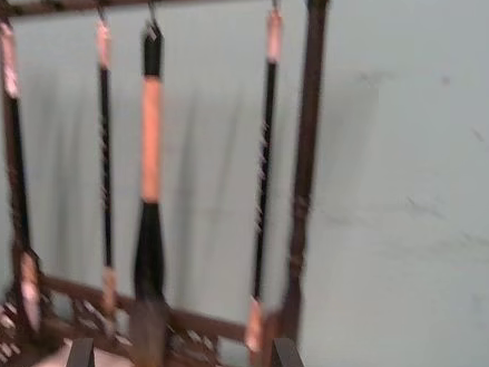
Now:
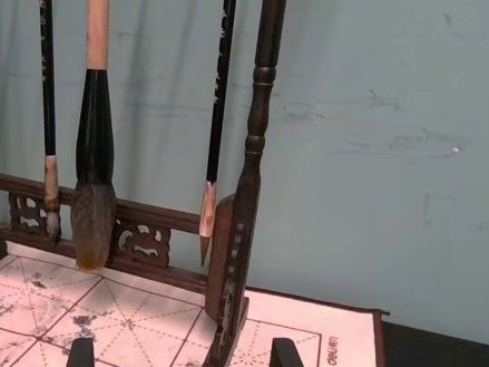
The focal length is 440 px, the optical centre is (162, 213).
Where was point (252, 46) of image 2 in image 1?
[290, 160]
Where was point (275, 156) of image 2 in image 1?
[318, 258]
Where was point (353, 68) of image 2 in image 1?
[388, 179]
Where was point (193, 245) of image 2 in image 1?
[241, 353]
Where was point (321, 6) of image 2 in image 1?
[353, 124]
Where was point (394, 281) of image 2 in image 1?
out of view
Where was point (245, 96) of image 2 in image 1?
[286, 203]
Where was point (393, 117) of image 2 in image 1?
[432, 223]
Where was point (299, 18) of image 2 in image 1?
[333, 135]
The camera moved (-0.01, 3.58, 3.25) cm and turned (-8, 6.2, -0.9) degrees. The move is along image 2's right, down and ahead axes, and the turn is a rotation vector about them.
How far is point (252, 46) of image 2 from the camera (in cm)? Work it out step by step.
Match in image 1: (290, 160)
Lens distortion: small
Without the rotation = (290, 160) rotated by (8, -6.2, 0.9) degrees = (244, 100)
Disparity in y = 100 − 46 = 54 px
Pixels from centre = 100 − 213 = -113 px
Depth = (focal length × move down − pixels from centre × move ahead) / disparity = (440 × 3.58 − (-113) × 3.25) / 54 = (1575.2 − (-367.25)) / 54 = 1942.45 / 54 = 36.0 cm
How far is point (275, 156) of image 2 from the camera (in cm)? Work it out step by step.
Match in image 1: (318, 258)
Lens distortion: small
Without the rotation = (318, 258) rotated by (8, -6.2, 0.9) degrees = (265, 198)
Disparity in y = 198 − 156 = 42 px
Pixels from centre = 198 − 213 = -15 px
Depth = (focal length × move down − pixels from centre × move ahead) / disparity = (440 × 3.58 − (-15) × 3.25) / 42 = (1575.2 − (-48.75)) / 42 = 1623.95 / 42 = 38.7 cm
